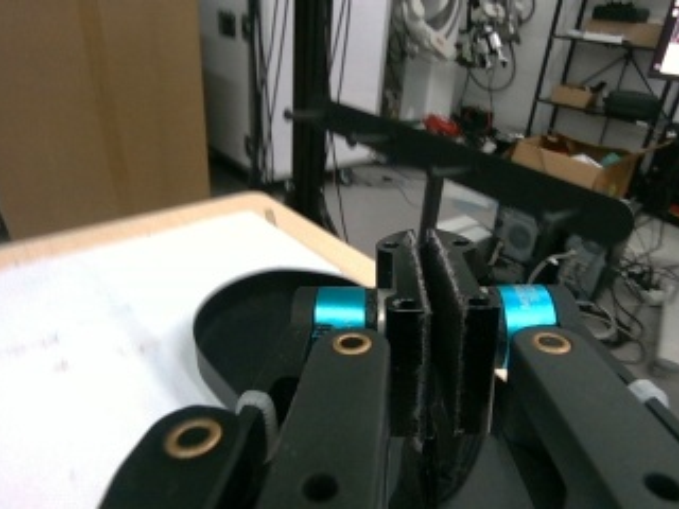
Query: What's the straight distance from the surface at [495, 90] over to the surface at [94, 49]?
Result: roughly 2.66 m
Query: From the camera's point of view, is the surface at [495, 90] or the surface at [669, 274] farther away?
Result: It's the surface at [495, 90].
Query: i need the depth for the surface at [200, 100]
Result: I'd estimate 1.88 m.
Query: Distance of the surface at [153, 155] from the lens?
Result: 1.87 m, roughly.
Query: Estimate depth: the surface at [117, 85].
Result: About 1.68 m.
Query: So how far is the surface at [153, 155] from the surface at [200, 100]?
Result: My estimate is 0.29 m.
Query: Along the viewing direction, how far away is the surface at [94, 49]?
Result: Estimated at 1.59 m.
